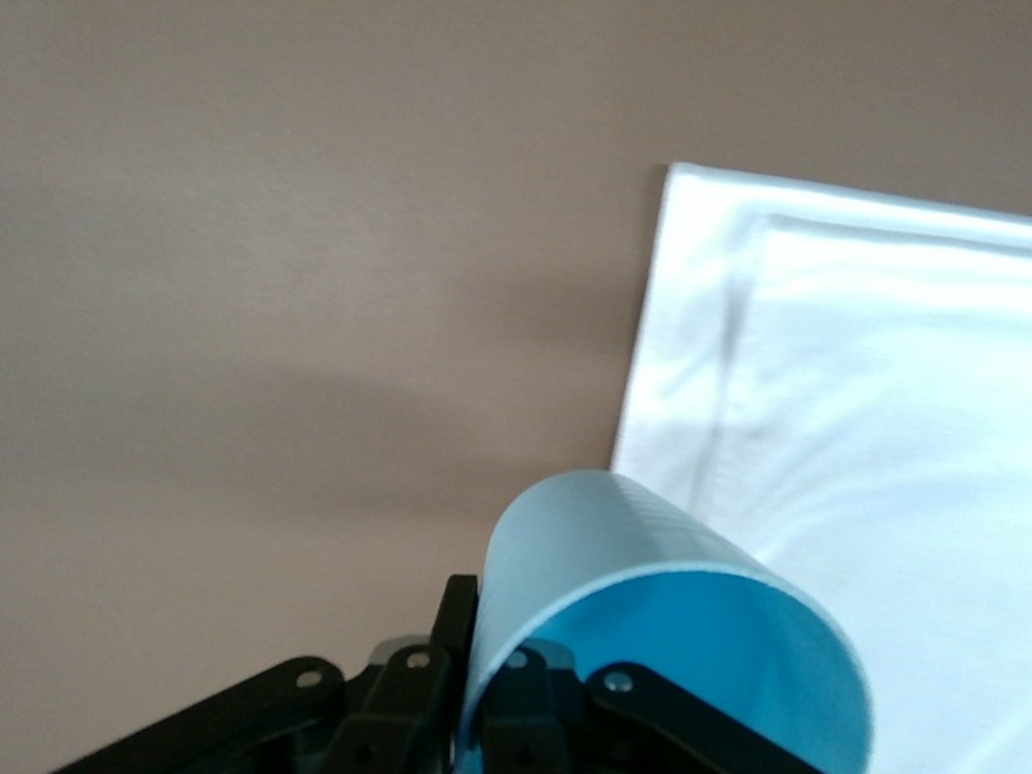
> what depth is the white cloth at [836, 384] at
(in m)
0.284 m.
